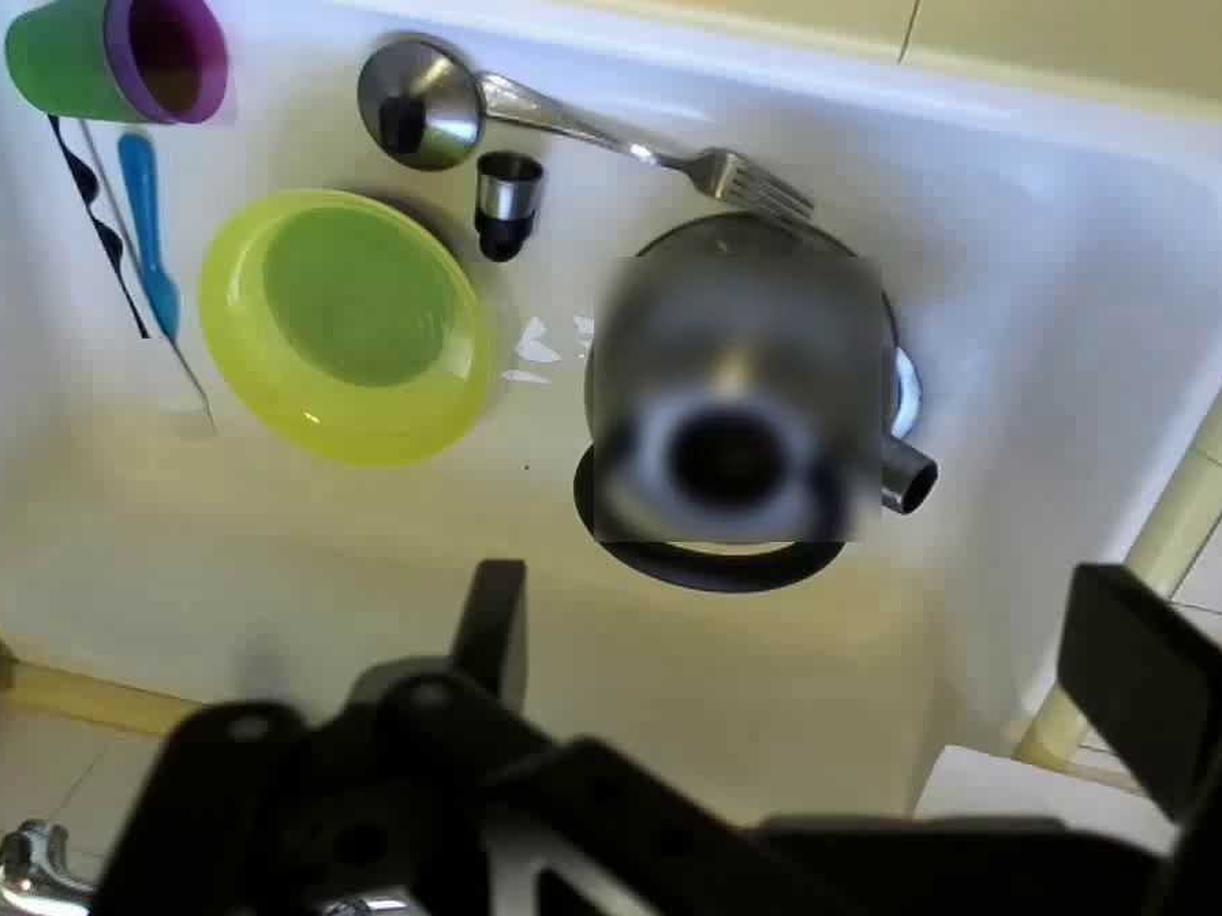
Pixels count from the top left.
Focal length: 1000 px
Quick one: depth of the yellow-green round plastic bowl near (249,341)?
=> 0.637 m.
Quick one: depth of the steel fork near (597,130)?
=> 0.554 m.
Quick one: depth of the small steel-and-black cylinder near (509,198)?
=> 0.566 m.
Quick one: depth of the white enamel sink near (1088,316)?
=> 0.518 m.
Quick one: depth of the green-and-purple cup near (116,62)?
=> 0.535 m.
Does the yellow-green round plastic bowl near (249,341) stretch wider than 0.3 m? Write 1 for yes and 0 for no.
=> 0
